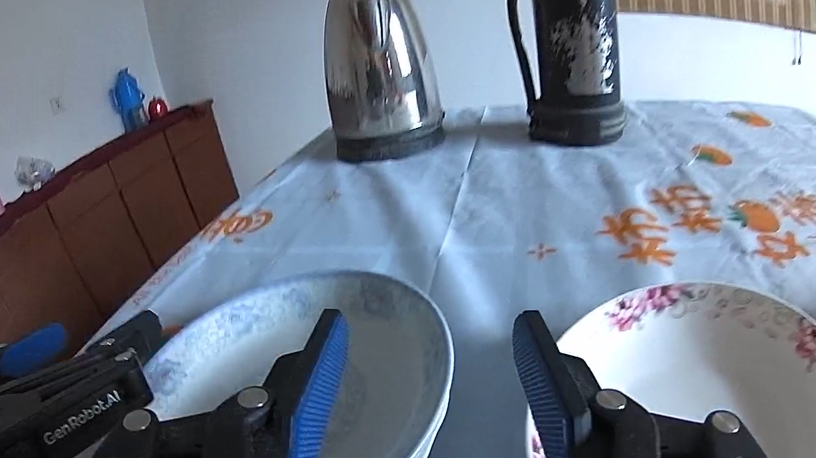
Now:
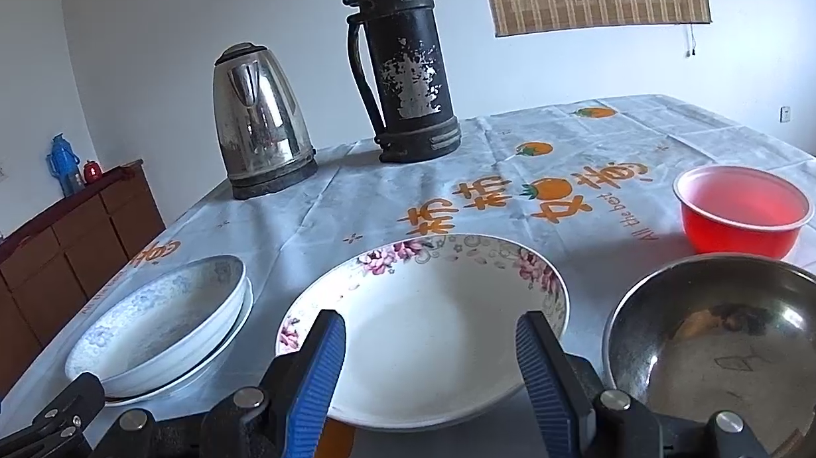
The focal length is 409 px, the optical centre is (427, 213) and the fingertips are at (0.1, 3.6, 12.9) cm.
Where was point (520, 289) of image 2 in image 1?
[797, 371]
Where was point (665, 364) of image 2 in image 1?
out of view
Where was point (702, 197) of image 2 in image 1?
out of view
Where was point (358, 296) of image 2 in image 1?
[606, 364]
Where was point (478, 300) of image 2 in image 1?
[752, 380]
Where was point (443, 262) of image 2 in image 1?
[701, 320]
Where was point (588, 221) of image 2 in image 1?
[812, 271]
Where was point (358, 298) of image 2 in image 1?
[606, 367]
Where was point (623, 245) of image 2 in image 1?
out of view
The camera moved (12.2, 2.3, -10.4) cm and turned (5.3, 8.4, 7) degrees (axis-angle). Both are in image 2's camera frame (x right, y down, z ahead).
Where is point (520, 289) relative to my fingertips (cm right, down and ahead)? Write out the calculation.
Same point in image 1: (797, 371)
Lens distortion: too large to triangulate
Depth ≈ 26.0 cm
Right of the camera ≈ 6.0 cm
Down from the camera ≈ 5.0 cm
Offset = (right, down, depth) - fingertips = (6.0, 5.0, 26.0) - (0.1, 3.6, 12.9) = (5.9, 1.4, 13.1) cm
Would the fingertips close on that exact spot? no
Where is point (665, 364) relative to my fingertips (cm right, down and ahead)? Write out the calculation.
Same point in image 1: out of view, so can't triangulate
Depth ≈ 14.7 cm
Right of the camera ≈ 10.3 cm
Down from the camera ≈ 6.6 cm
Offset = (right, down, depth) - fingertips = (10.3, 6.6, 14.7) - (0.1, 3.6, 12.9) = (10.2, 3.0, 1.8) cm
Would the fingertips close on that exact spot? no
